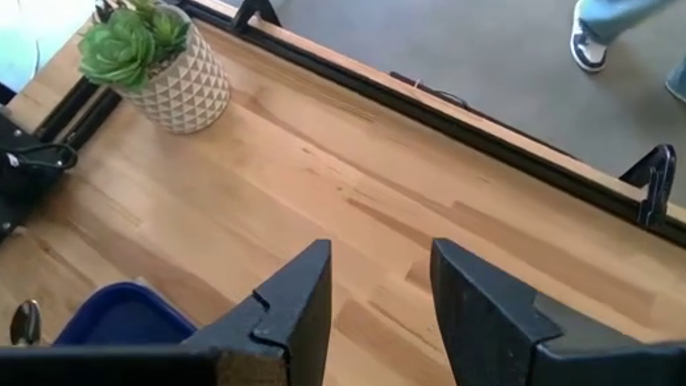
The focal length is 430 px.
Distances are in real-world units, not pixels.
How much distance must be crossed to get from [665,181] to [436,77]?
3.924 ft

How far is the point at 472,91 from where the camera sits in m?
1.513

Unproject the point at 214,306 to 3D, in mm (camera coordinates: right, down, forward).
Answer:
(-159, 140, 531)

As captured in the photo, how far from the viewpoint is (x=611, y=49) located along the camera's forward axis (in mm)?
1471

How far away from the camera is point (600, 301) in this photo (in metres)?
0.455

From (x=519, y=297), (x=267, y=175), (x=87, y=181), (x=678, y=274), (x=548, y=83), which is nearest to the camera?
(x=519, y=297)

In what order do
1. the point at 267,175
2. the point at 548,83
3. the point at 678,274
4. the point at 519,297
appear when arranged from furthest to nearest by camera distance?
the point at 548,83 > the point at 267,175 > the point at 678,274 > the point at 519,297

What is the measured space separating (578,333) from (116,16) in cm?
58.2

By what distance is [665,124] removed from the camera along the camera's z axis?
1347 millimetres

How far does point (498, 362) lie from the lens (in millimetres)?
71

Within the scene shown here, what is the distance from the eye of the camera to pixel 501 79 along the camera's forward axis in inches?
59.36

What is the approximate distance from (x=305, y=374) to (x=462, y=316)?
0.110 ft

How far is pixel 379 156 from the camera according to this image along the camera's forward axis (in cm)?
55.9

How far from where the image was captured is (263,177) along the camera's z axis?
0.580m

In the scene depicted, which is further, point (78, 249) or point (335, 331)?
point (78, 249)

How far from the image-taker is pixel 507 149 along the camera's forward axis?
0.519 m

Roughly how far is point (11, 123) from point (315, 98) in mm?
487

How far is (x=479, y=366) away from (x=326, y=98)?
554 mm

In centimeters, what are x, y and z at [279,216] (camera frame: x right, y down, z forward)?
(-8.3, 3.0, 55.7)

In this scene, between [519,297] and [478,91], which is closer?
[519,297]

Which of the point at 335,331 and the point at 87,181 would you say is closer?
the point at 335,331

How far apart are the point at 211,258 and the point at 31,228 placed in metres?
0.295

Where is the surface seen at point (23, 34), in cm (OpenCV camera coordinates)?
(-161.1, -79.7, 211.9)
